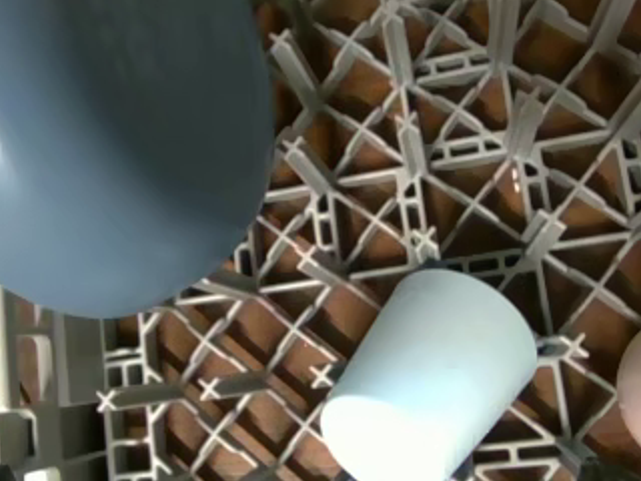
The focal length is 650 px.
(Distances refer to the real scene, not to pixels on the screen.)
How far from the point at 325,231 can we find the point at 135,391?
144 mm

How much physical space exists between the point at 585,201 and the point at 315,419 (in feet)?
0.619

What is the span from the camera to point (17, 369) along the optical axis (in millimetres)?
320

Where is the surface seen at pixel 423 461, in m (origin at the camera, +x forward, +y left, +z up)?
(0.258, -0.041, -0.089)

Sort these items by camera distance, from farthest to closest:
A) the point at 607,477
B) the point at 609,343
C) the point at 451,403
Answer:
the point at 609,343
the point at 451,403
the point at 607,477

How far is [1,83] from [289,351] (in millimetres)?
238

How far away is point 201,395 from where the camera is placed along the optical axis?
1.258 feet

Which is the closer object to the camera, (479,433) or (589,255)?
(479,433)

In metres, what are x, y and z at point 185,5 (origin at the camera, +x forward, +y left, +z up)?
(0.250, 0.052, 0.089)

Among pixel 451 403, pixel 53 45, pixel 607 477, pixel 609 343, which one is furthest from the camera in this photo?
pixel 609 343

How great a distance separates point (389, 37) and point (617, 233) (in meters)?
0.162

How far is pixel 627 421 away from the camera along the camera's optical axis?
0.905 ft

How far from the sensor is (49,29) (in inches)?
7.33

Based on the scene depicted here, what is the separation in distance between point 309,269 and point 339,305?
0.032 meters

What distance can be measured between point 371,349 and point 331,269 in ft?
0.286

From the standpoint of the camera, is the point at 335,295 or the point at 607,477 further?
the point at 335,295

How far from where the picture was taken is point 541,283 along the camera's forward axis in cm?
34.8

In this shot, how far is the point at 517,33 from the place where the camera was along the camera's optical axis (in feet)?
1.225

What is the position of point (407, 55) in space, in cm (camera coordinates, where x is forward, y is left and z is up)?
(37.1, -4.8, 10.3)

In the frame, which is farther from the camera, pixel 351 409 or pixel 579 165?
pixel 579 165

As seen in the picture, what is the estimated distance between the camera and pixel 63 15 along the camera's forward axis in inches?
7.50

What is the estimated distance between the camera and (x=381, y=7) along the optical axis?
0.385 m

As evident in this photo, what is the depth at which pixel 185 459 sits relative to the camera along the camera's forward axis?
1.250ft
